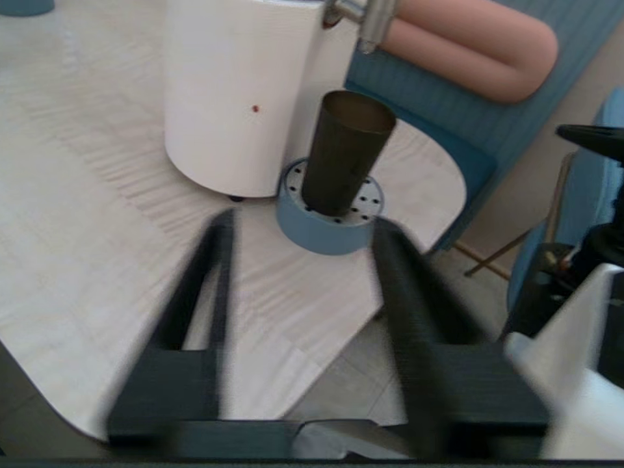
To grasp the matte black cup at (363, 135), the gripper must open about 6 cm.
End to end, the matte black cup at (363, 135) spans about 13 cm.
